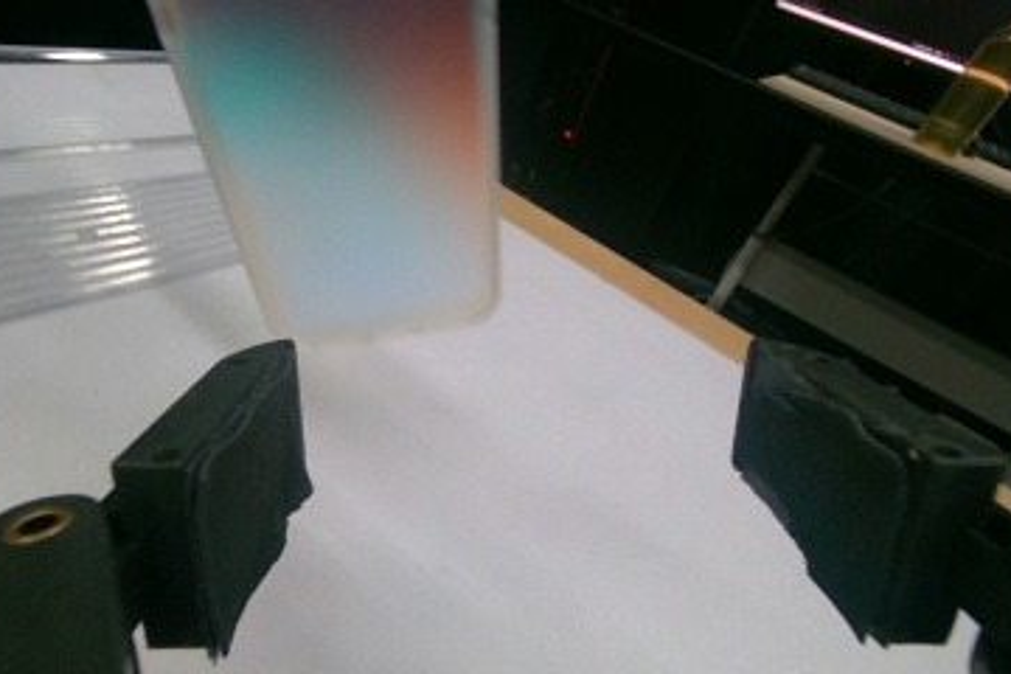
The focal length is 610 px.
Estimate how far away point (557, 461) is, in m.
0.281
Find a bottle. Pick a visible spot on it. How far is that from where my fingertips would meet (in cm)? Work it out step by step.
Where the fingertips would meet: pixel (516, 372), depth ≈ 11.2 cm
Bottle: pixel (1003, 57), depth ≈ 93.8 cm
Ahead = object depth − fingertip depth = 93.8 − 11.2 = 82.6 cm
Right of the fingertips ≈ 81.9 cm
Down from the fingertips ≈ -43.7 cm
Straight-line distance = √(ahead² + right² + down²) = √(82.6² + 81.9² + (-43.7)²) = 124.3 cm
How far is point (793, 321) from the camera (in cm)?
177.2
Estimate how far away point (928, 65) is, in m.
1.260
